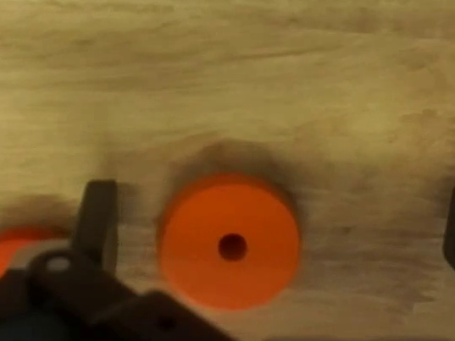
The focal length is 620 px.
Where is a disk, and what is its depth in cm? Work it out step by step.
Location: (230, 281)
Edges: (158, 241), (301, 241)
Apparent size = 301 − 158 = 143 px
Physical size ≈ 3.6 cm
Distance = focal length × physical size / apparent size = 620 × 3.6 / 143 = 15.6 cm
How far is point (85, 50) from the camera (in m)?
0.153
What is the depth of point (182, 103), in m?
0.156
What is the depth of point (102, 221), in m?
0.133
